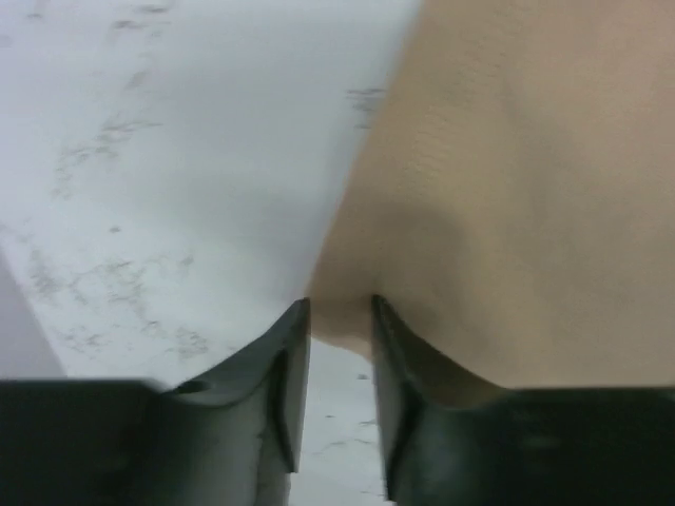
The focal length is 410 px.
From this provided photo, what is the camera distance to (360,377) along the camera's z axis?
17.7cm

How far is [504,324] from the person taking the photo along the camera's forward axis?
0.448 feet

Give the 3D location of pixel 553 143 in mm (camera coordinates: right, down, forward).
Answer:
(53, -28, 104)

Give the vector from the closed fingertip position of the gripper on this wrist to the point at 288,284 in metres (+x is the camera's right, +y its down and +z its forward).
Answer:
(-0.020, -0.007, 0.015)

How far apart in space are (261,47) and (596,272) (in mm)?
116

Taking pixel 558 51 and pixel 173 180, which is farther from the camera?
pixel 173 180

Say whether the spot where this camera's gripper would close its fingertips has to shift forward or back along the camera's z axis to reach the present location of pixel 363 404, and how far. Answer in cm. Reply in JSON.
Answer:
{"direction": "forward", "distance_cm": 3.6}

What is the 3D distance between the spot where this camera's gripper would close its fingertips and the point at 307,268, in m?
0.019

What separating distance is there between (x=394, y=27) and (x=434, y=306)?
0.285 ft

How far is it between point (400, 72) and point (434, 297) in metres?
0.073

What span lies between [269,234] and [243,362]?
0.073 meters

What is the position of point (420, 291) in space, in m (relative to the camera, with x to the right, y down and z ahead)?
(0.026, 0.013, 0.142)

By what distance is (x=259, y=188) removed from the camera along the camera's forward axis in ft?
0.478

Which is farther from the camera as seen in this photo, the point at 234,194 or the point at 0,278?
the point at 0,278

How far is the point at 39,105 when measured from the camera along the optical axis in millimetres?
166

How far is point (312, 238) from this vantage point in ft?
0.486

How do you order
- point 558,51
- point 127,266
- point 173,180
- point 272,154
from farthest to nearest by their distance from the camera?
point 127,266 → point 173,180 → point 272,154 → point 558,51

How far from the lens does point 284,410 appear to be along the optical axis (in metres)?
0.082

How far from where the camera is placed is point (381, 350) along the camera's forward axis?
10.8cm

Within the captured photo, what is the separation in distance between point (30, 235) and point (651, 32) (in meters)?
0.269

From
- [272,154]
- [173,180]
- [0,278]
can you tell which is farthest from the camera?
[0,278]

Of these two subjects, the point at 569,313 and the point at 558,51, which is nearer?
the point at 558,51

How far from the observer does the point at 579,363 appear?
0.133 metres

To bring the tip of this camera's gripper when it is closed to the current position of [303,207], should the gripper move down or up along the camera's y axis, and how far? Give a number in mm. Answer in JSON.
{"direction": "up", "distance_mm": 35}

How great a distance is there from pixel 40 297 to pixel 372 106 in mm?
244

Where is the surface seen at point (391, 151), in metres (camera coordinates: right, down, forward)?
(0.014, -0.030, 0.121)

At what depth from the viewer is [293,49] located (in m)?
0.116
